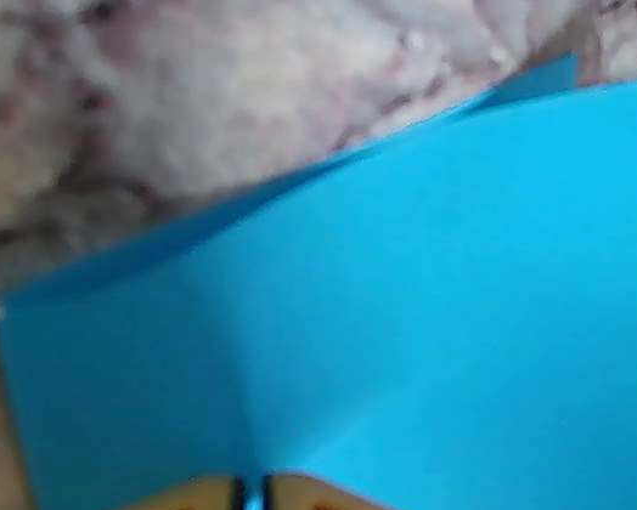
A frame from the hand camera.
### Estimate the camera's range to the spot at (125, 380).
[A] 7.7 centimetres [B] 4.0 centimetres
A

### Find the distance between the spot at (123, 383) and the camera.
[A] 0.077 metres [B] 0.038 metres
A

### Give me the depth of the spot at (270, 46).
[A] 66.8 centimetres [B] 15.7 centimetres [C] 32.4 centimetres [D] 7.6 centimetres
D

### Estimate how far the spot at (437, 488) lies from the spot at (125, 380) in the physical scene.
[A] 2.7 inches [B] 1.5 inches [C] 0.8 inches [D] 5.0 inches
A

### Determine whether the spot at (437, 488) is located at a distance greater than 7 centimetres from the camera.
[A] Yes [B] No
A

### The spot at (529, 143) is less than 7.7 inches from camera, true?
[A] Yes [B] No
A

